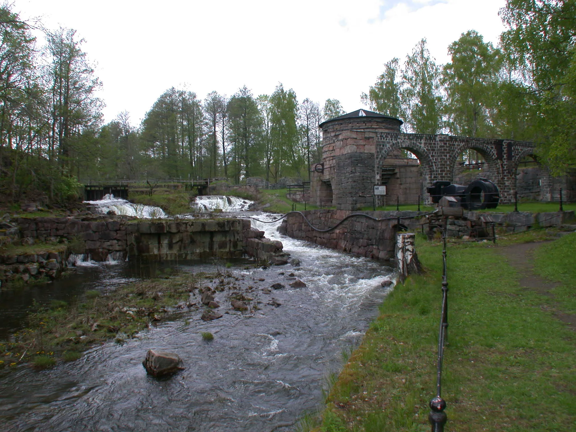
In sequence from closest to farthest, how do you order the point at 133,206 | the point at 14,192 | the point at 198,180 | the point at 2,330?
1. the point at 2,330
2. the point at 14,192
3. the point at 133,206
4. the point at 198,180

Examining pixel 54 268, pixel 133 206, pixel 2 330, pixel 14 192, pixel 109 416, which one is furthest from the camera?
pixel 133 206

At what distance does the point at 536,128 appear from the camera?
13430 mm

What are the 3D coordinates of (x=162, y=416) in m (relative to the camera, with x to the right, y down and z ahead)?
(-1.58, 2.52, 4.76)

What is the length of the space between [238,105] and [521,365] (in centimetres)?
4596

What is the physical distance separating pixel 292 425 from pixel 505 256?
25.5 ft

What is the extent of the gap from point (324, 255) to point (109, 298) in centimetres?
950

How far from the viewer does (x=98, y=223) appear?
1706 centimetres

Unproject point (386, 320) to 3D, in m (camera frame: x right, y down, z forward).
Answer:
(1.65, 1.74, 6.34)

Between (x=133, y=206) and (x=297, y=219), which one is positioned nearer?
(x=297, y=219)

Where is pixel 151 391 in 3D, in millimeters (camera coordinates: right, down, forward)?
(-1925, 2481, 5363)

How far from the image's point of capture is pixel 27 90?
46.4 feet

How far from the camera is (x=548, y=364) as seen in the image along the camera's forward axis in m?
4.08

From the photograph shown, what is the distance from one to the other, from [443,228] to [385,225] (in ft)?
13.7

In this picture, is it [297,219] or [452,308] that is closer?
[452,308]

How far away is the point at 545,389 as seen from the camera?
3580mm

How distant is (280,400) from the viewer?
16.5ft

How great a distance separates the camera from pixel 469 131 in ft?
106

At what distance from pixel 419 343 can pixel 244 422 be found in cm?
248

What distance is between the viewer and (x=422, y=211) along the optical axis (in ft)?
53.8

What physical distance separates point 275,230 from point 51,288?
14.3m

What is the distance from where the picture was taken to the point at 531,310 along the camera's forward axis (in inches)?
228

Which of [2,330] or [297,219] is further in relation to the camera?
[297,219]
